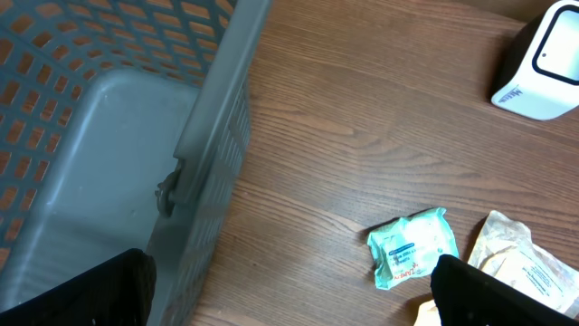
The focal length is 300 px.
<question>The grey basket @ (x=113, y=104) is where the packet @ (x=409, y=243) has to end up. Which way does it move, left or right?</question>
<answer>left</answer>
<question>Is the packet wider than a width of 2 inches?</question>
<answer>yes</answer>
<question>The grey basket @ (x=113, y=104) doesn't move. Which direction in the frame, up or down, does the packet have to travel to reach it?</question>
<answer>up</answer>
